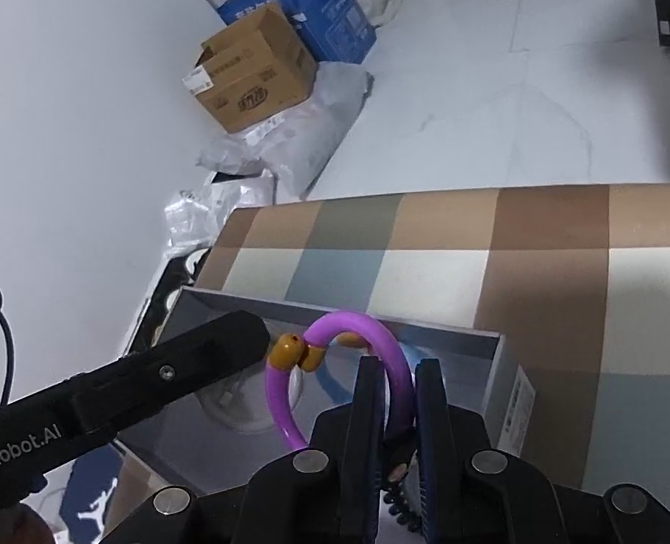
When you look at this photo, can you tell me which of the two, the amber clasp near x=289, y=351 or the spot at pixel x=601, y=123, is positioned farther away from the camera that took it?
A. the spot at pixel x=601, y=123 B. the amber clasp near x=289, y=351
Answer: A. the spot at pixel x=601, y=123
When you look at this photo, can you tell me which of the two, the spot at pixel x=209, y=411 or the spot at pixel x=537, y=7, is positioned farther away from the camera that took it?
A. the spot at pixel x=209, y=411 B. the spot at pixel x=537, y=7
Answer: B. the spot at pixel x=537, y=7
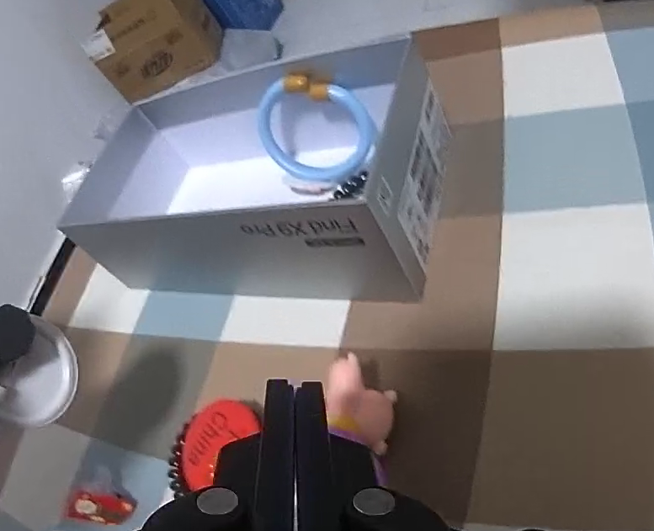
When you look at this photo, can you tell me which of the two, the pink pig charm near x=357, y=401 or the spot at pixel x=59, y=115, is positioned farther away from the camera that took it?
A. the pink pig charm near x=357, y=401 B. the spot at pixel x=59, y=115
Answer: B. the spot at pixel x=59, y=115
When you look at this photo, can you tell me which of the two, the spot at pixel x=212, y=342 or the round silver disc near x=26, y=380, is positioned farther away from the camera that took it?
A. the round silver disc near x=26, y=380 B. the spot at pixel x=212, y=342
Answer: B. the spot at pixel x=212, y=342
